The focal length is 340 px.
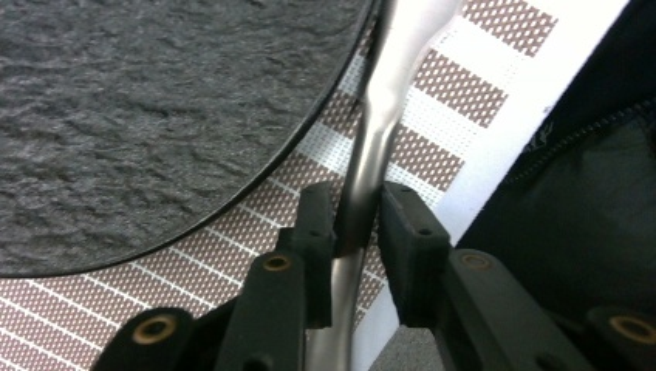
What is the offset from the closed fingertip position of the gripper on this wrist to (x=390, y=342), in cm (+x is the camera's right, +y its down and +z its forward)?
(1.3, 4.9, 0.8)

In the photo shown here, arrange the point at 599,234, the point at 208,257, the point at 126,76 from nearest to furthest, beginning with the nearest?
1. the point at 126,76
2. the point at 208,257
3. the point at 599,234

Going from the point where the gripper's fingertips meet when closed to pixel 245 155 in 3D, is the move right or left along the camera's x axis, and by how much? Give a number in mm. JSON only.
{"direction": "left", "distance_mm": 31}

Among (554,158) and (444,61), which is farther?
(554,158)

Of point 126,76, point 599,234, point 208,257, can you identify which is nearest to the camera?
point 126,76

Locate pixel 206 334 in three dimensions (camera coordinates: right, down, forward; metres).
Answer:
(-0.021, 0.026, 0.058)

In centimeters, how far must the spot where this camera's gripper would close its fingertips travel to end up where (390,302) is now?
3.6

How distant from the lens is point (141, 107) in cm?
9.2

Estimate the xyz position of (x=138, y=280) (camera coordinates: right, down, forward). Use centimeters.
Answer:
(-6.7, 3.4, 11.8)

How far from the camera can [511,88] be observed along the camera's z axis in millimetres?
100

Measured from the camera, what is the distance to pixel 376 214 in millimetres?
96

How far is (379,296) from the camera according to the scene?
4.59 inches

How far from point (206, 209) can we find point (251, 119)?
0.03 m

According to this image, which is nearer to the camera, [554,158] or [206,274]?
[206,274]

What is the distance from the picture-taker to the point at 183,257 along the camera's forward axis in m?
0.12

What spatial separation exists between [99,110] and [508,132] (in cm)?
12.0

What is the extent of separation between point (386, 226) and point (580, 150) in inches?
6.71

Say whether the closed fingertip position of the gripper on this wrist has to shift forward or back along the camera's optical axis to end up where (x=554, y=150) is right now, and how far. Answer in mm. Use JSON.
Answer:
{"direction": "forward", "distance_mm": 88}

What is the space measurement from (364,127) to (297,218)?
0.102 feet

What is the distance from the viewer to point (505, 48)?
97 mm

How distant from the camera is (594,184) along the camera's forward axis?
0.618ft

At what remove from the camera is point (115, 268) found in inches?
4.62

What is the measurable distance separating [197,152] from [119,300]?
0.07 meters

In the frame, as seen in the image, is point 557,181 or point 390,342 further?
point 557,181

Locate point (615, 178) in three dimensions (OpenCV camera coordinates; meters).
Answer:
(0.159, -0.004, 0.185)

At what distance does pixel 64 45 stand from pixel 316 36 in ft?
0.24

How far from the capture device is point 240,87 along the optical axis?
0.281ft
